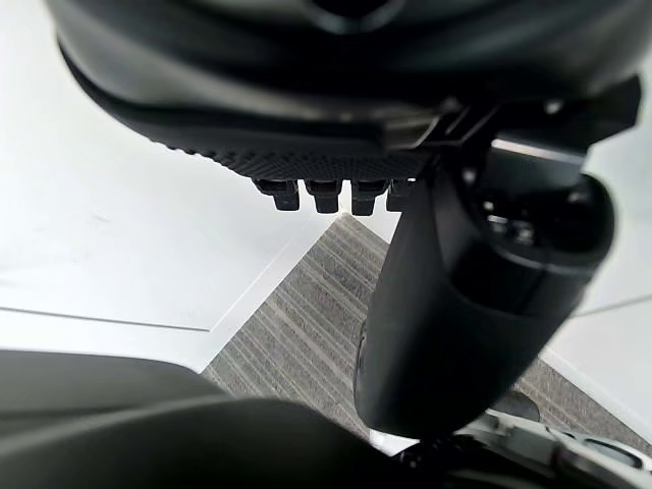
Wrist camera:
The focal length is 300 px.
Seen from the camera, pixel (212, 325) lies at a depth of 60 centimeters.
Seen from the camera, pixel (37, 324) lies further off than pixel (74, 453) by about 29 centimeters.
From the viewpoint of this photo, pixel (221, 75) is 5 centimeters away.
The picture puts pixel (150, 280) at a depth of 40 centimeters.
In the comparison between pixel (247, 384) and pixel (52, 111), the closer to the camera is pixel (52, 111).
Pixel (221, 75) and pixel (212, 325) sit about 62 centimeters from each other.
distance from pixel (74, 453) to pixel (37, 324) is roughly 41 centimeters
